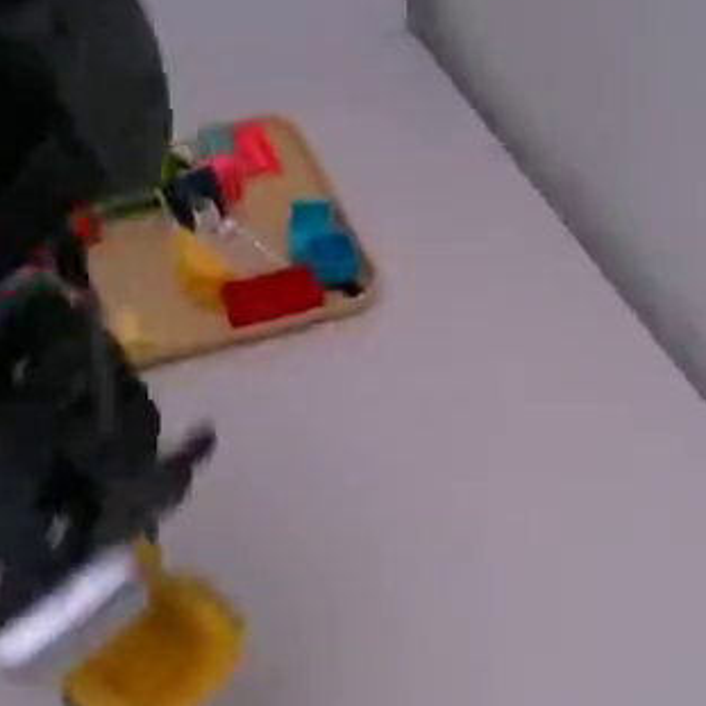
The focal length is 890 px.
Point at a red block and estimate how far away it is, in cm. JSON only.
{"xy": [291, 289], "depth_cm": 60.3}
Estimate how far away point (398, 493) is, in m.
0.513
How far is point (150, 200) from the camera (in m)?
0.698
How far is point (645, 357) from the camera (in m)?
0.578
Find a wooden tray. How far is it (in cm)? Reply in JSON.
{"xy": [135, 264], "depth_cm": 65.7}
